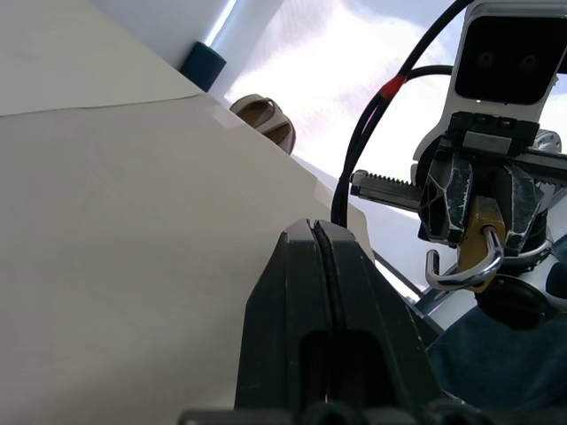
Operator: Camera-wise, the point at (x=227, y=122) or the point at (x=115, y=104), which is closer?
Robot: The point at (x=115, y=104).
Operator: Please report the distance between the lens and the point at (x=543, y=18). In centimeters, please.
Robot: About 14.2 cm.
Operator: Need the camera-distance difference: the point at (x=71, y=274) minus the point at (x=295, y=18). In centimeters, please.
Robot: About -100.8 cm.
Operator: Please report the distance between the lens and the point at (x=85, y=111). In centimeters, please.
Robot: About 33.4 cm.
